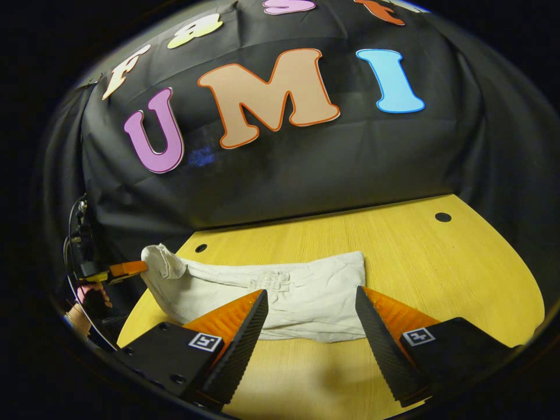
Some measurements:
Looking at this photo, is the spot at x=453, y=277 farther from the camera than the spot at x=310, y=146? Return a boolean.
false
Give the 3D distance separating the spot at x=427, y=286 and the spot at x=310, y=146. (in meters)
0.484
Depth reading at the spot at x=200, y=212? (in meters)
0.679
